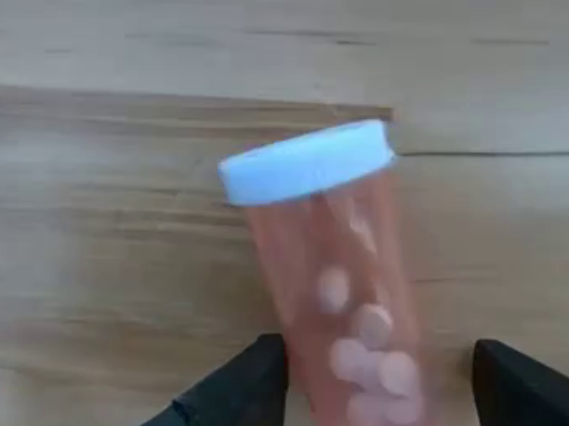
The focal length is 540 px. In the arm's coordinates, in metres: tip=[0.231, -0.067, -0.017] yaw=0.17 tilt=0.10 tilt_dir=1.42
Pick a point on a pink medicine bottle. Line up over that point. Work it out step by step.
Pink medicine bottle: at (345, 327)
Where the gripper would land: (389, 364)
Gap right in the picture ~ -0.009 m
Gap up in the picture ~ 0.010 m
Picture right, in the arm's axes = (cos(yaw), sin(yaw)) = (cos(0.17), sin(0.17)) = (0.986, 0.169)
Picture up, in the arm's axes = (-sin(yaw), cos(yaw)) = (-0.169, 0.986)
Move = gap right * picture right + gap up * picture up = -0.009 * (0.986, 0.169) + 0.010 * (-0.169, 0.986) = (-0.011, 0.008) m
Target = tip + move = (0.231, -0.067) + (-0.011, 0.008) = (0.220, -0.059) m
Distance to move = sqrt((-0.011)**2 + 0.008**2) = 0.014 m
Lined up already (within 0.02 m)? 0.014 < 0.02, so yes
